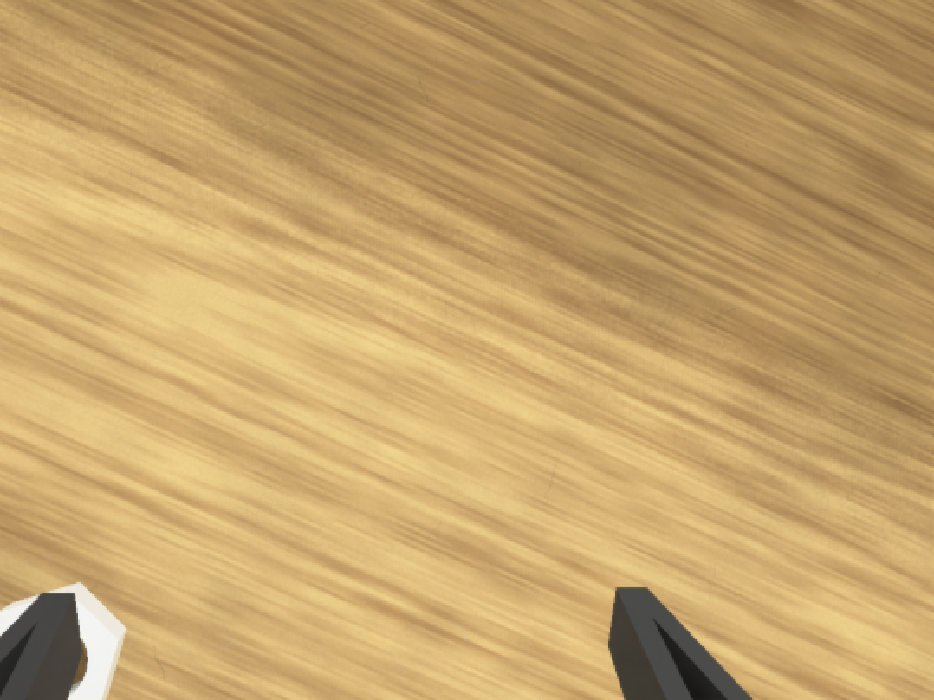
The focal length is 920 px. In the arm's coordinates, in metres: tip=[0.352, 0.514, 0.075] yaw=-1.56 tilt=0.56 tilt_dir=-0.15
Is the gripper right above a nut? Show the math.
Nut: at (97, 640)
Spot straight below the gripper: (305, 542)
Error right in the image ~ -0.055 m
Error up in the image ~ -0.021 m
Image right, in the arm's axes = (cos(yaw), sin(yaw)) = (cos(-1.56), sin(-1.56)) = (0.011, -1.000)
Image up, in the arm's axes = (-sin(yaw), cos(yaw)) = (1.000, 0.011)
Move = error right * image right + error up * image up = -0.055 * (0.011, -1.000) + (-0.021) * (1.000, 0.011) = (-0.022, 0.055) m
Target = tip + move = (0.352, 0.514) + (-0.022, 0.055) = (0.330, 0.569) m
Length of the move = sqrt((-0.022)**2 + 0.055**2) = 0.059 m
Lined up (within 0.02 m)? 0.059 >= 0.02, so no
